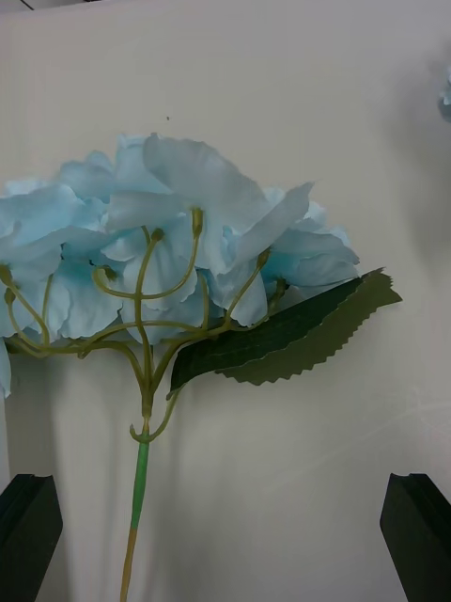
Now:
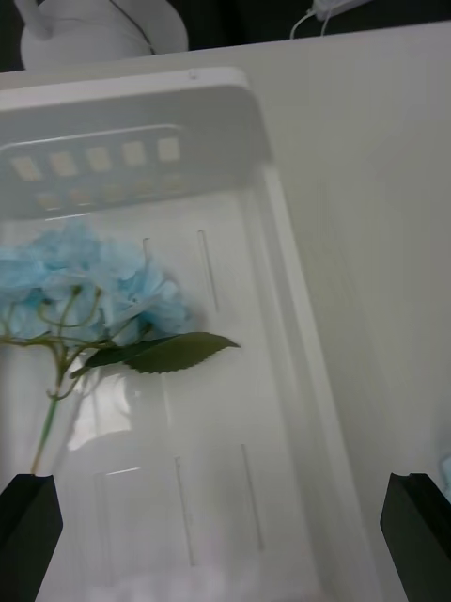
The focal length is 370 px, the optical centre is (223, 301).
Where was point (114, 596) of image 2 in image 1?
out of view
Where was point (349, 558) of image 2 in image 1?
out of view
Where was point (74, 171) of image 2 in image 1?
out of view
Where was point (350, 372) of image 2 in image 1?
out of view
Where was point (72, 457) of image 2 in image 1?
out of view
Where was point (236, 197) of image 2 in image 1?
out of view
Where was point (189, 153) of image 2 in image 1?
out of view
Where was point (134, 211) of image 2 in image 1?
out of view
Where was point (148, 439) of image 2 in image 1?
out of view
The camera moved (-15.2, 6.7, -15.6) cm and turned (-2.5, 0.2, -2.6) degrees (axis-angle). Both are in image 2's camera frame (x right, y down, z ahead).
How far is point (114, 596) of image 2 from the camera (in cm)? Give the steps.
Same point in image 1: out of view, so can't triangulate
Estimated depth ≈ 25.3 cm
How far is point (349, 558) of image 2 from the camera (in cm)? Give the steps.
Same point in image 1: out of view, so can't triangulate
Estimated depth ≈ 24.4 cm
